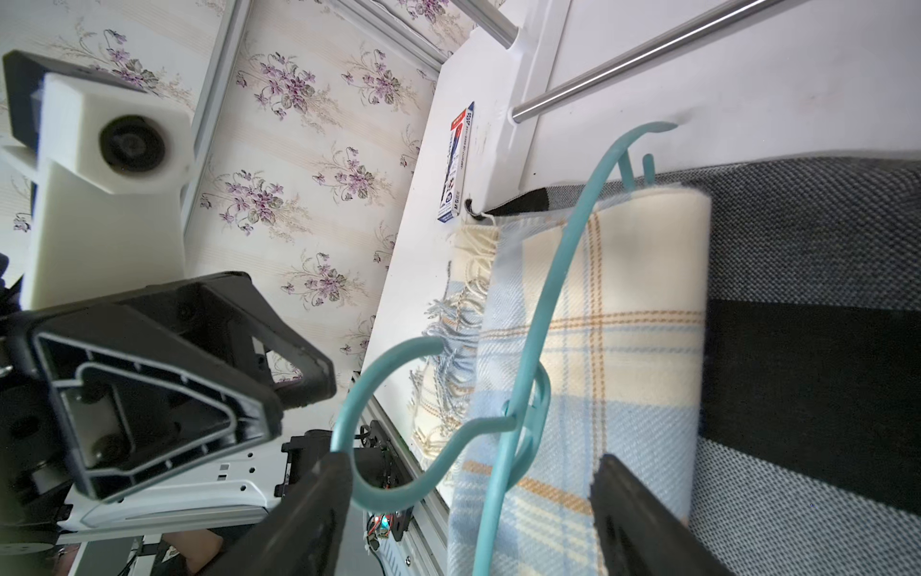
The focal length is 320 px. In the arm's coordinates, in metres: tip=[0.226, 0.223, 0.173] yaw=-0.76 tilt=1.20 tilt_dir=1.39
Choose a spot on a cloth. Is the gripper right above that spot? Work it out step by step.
Cloth: at (612, 380)
Going straight down, the gripper lands at: (686, 463)
Gap right in the picture ≈ -0.026 m
Gap up in the picture ≈ 0.042 m
Picture right, in the arm's axes = (cos(yaw), sin(yaw)) = (cos(-0.76), sin(-0.76)) = (0.725, -0.689)
Picture up, in the arm's axes = (-sin(yaw), cos(yaw)) = (0.689, 0.725)
Move = gap right × picture right + gap up × picture up = -0.026 × (0.725, -0.689) + 0.042 × (0.689, 0.725) = (0.010, 0.048) m
Target = tip + move = (0.226, 0.223) + (0.010, 0.048) = (0.236, 0.271) m
Distance to move = √(0.010² + 0.048²) = 0.049 m
Lined up (within 0.02 m)? 0.049 ≥ 0.02, so no
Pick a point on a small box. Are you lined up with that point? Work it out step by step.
Small box: at (449, 209)
Going straight down, the gripper lands at: (686, 463)
Gap right in the picture ≈ -0.266 m
Gap up in the picture ≈ 0.323 m
Picture right, in the arm's axes = (cos(yaw), sin(yaw)) = (cos(-0.76), sin(-0.76)) = (0.725, -0.689)
Picture up, in the arm's axes = (-sin(yaw), cos(yaw)) = (0.689, 0.725)
Move = gap right × picture right + gap up × picture up = -0.266 × (0.725, -0.689) + 0.323 × (0.689, 0.725) = (0.030, 0.417) m
Target = tip + move = (0.226, 0.223) + (0.030, 0.417) = (0.256, 0.640) m
Distance to move = √(0.030² + 0.417²) = 0.418 m
Lined up (within 0.02 m)? 0.418 ≥ 0.02, so no
